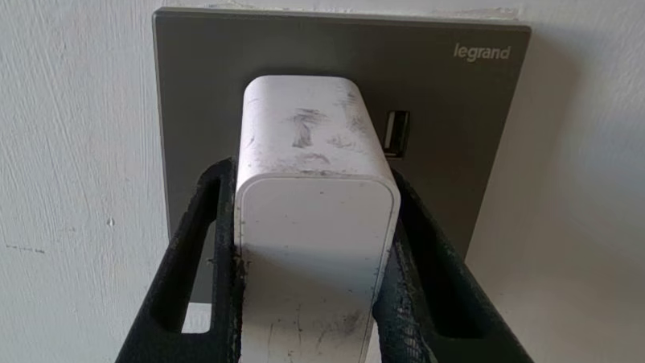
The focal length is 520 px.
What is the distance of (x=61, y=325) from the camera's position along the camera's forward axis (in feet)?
0.58

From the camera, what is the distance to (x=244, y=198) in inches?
3.65

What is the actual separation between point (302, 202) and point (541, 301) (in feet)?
0.42

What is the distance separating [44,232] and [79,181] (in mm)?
24

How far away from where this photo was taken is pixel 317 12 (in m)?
0.14

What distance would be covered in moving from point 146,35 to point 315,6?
0.04 metres

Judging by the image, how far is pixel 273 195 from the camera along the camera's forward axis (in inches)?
3.66

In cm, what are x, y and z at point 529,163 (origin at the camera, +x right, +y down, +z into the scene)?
(5.9, -0.5, 16.3)

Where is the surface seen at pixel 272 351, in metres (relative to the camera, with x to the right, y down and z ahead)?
(-0.011, 0.037, 0.112)

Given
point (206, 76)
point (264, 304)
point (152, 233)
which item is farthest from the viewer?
point (152, 233)

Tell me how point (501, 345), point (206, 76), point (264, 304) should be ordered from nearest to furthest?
1. point (501, 345)
2. point (264, 304)
3. point (206, 76)

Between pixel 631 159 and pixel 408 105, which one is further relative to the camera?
pixel 631 159

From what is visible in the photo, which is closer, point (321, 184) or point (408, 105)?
point (321, 184)

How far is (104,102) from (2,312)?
92 millimetres

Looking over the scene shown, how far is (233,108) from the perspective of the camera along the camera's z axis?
0.13m

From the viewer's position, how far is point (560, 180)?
167 millimetres

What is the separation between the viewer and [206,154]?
0.14 m

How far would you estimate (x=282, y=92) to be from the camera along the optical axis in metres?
0.12

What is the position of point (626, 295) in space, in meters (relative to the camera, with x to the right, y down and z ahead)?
(0.101, 0.039, 0.191)

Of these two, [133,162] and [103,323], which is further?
[103,323]

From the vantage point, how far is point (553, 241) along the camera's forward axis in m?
0.18

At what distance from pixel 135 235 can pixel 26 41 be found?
0.214ft
